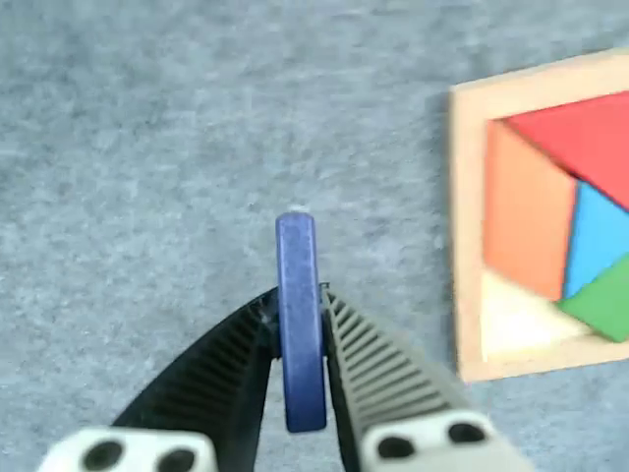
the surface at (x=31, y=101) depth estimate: 125mm
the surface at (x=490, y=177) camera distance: 130mm
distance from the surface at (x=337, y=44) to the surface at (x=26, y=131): 93mm
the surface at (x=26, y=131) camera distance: 129mm
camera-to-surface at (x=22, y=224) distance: 147mm
